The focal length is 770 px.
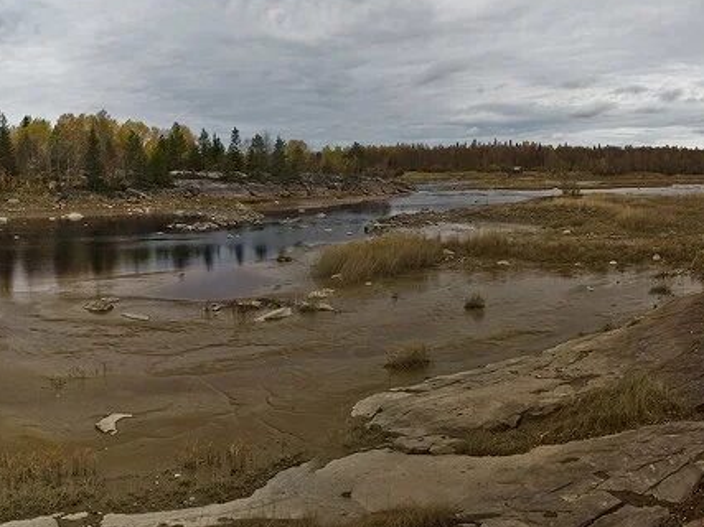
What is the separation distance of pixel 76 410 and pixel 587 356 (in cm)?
1082

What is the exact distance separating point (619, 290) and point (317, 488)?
21356 millimetres

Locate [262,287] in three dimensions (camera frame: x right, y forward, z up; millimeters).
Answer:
(-3809, 32469, -1013)

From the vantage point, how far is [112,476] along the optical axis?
11.9 metres

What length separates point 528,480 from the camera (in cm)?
1030

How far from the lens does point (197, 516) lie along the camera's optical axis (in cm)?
975

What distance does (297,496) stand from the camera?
1059 centimetres

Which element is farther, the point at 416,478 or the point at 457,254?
the point at 457,254

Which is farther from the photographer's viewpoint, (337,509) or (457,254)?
(457,254)

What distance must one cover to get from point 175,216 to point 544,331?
186 feet

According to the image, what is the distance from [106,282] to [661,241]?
27.3 meters

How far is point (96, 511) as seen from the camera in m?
9.89

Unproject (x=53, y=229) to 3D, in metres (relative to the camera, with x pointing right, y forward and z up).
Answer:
(-24.00, 60.28, 2.72)

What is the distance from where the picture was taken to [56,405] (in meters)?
16.0

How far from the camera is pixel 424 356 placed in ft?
64.6

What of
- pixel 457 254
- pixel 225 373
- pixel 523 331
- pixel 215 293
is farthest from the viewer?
pixel 457 254

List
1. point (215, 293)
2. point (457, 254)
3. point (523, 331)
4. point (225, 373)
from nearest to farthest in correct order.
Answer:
point (225, 373) < point (523, 331) < point (215, 293) < point (457, 254)

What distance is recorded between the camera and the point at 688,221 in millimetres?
50501

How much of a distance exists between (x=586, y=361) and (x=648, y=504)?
7304 millimetres

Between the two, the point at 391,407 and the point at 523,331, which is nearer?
the point at 391,407

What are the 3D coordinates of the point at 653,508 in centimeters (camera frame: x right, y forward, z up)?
(347, 926, -284)

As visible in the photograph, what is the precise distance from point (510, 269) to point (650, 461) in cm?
2514

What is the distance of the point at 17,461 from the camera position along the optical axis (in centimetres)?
1192
